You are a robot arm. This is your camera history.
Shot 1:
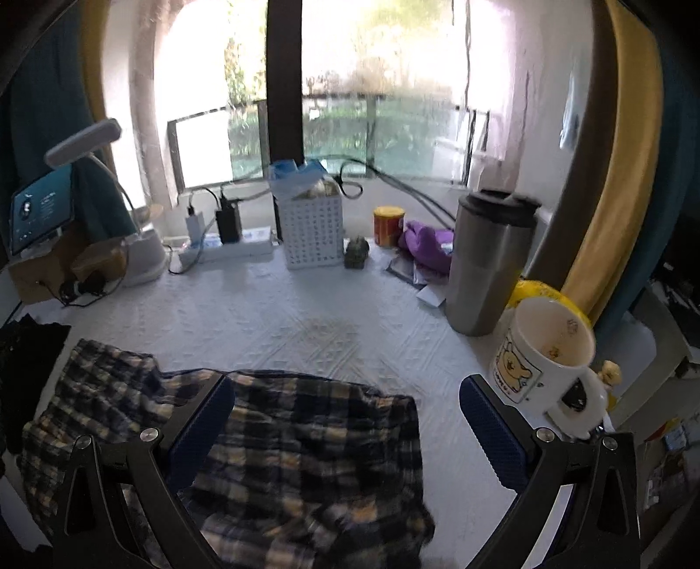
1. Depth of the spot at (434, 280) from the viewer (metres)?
0.373 meters.
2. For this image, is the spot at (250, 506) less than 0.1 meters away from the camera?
No.
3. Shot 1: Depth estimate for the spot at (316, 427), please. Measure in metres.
0.206 meters.
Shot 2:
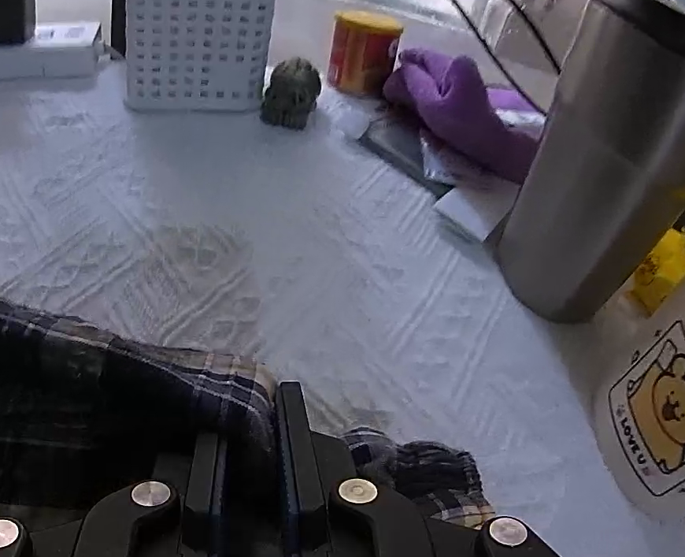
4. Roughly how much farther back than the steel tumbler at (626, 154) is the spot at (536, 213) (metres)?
0.049 meters.
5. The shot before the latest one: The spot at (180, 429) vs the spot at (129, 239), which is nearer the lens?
The spot at (180, 429).
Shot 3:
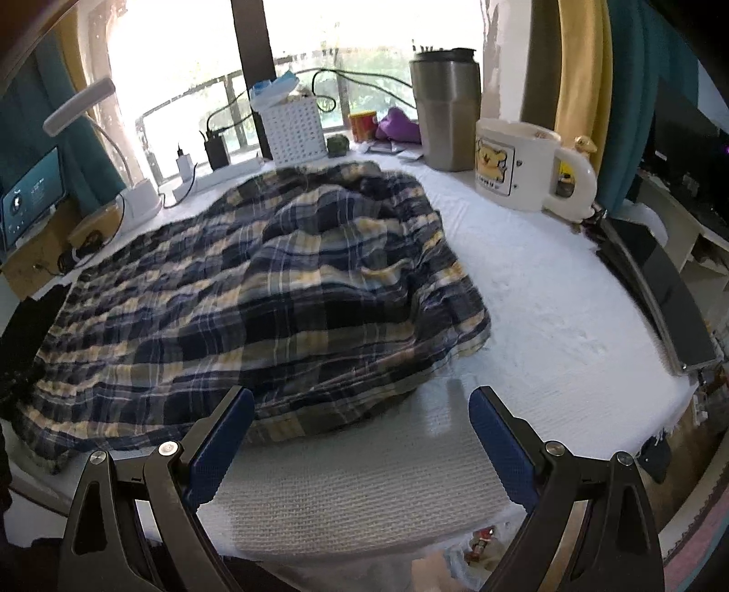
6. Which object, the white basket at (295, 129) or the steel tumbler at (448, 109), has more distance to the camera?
The white basket.
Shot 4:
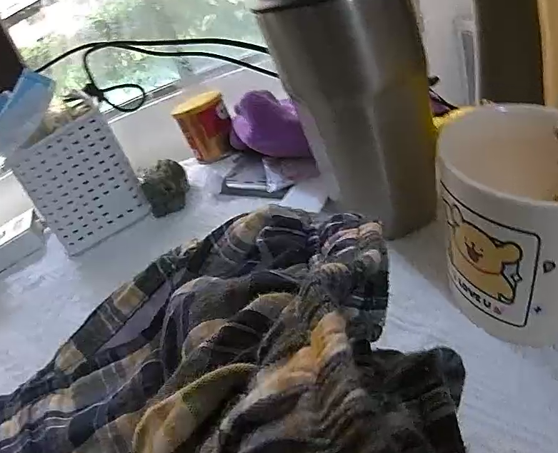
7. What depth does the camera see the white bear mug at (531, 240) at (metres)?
0.154 meters.
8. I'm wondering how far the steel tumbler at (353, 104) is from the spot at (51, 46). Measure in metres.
1.820 meters.
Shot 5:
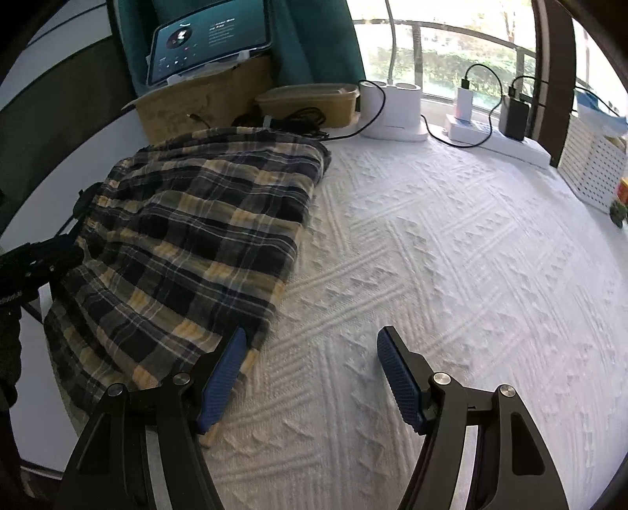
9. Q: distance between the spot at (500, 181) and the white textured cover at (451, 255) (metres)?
0.170 meters.
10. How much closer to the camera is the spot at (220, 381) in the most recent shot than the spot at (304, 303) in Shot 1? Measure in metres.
0.282 meters.
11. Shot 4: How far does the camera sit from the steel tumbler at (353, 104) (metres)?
0.228 meters.
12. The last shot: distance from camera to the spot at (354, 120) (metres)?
0.315 meters.
